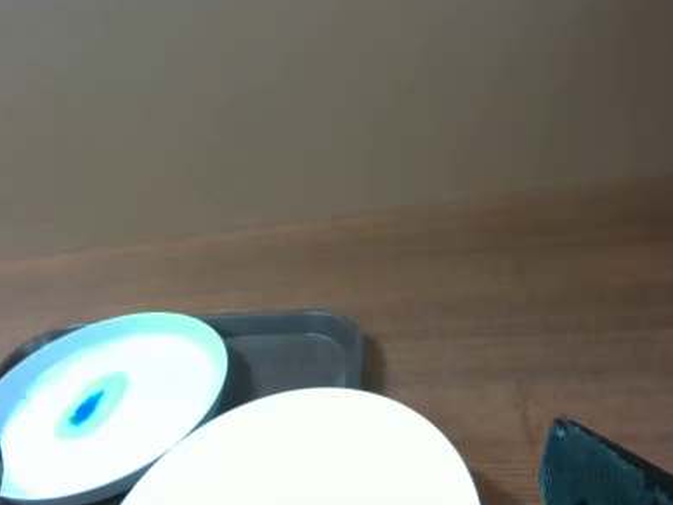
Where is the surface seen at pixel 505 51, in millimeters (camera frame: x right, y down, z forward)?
(162, -195, 560)

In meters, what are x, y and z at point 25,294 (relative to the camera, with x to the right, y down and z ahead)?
(-0.338, 0.046, 0.577)

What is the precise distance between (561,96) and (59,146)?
534 mm

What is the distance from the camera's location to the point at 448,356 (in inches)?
15.81

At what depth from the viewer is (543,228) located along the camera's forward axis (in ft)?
1.799

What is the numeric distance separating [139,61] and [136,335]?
0.948 feet

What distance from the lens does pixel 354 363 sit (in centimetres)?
39.9

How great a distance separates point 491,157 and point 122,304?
1.334 feet

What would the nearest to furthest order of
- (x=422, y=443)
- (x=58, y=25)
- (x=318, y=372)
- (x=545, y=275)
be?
(x=422, y=443), (x=318, y=372), (x=545, y=275), (x=58, y=25)

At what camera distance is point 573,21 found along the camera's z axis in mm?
548

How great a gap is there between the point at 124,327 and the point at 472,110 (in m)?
0.398

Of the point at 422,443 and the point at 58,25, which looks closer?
the point at 422,443

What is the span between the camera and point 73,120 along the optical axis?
23.11 inches

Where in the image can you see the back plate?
(98, 405)

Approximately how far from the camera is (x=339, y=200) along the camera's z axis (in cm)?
63.2

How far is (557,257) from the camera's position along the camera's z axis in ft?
1.634

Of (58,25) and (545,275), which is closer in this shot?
(545,275)

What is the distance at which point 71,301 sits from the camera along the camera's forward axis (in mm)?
549
